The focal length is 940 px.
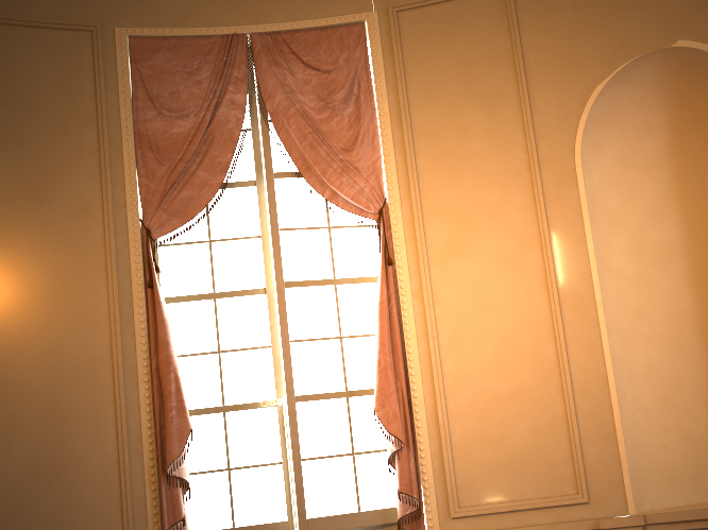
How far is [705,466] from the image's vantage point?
463cm

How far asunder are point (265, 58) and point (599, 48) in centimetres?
182

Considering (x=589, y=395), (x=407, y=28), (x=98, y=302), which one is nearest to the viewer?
(x=589, y=395)

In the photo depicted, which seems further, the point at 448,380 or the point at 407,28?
the point at 407,28

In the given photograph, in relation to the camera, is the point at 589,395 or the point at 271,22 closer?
the point at 589,395

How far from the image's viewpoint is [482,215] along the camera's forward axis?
16.3ft

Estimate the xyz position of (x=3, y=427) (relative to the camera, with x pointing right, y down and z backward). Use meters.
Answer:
(-1.65, 0.77, -4.60)

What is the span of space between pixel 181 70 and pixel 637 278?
269 cm

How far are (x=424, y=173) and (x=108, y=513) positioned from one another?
2356 mm

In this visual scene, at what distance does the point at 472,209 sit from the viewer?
498 cm

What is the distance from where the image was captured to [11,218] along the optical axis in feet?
16.0

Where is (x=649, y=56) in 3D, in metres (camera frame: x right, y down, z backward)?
(1.50, -1.06, -4.73)

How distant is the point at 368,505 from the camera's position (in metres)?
4.94

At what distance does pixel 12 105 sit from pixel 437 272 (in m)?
2.33

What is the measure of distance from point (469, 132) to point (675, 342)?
156cm

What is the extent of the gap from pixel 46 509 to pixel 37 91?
6.96 feet

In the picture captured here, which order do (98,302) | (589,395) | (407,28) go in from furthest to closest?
(407,28)
(98,302)
(589,395)

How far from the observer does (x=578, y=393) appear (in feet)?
15.1

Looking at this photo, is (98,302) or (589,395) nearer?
(589,395)

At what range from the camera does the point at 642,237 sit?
4.92 meters

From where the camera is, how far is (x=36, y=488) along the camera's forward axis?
458 cm

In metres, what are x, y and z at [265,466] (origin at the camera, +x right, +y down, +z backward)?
(-0.47, 1.07, -5.03)

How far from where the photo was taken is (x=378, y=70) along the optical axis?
5265 millimetres
